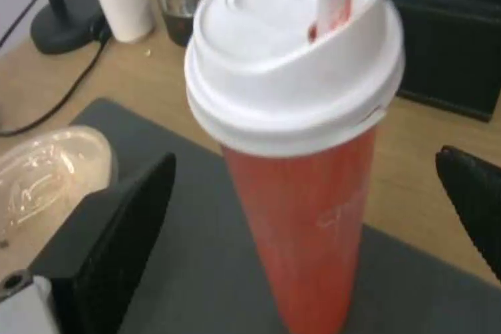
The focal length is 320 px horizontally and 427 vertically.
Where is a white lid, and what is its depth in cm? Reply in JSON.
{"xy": [272, 94], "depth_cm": 10.7}
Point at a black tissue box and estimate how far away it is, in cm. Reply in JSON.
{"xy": [461, 20], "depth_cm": 29.8}
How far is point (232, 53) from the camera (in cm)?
12.0
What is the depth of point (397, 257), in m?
0.265
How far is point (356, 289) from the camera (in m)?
0.255
